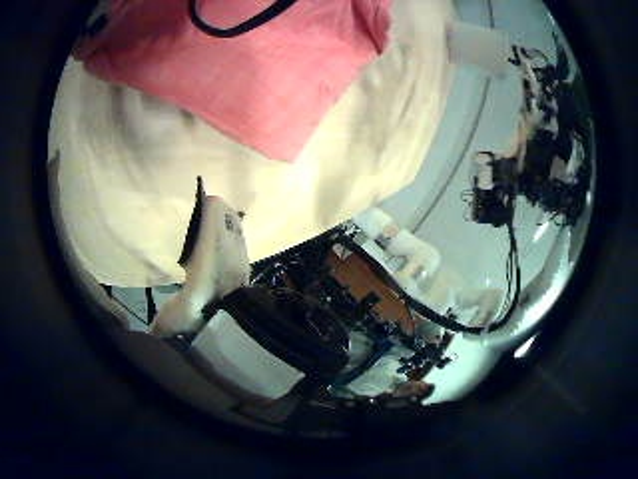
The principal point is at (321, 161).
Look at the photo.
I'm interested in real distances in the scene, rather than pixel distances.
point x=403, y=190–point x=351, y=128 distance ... 1.15 metres
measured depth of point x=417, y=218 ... 1.08 metres
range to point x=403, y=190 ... 1.14 metres
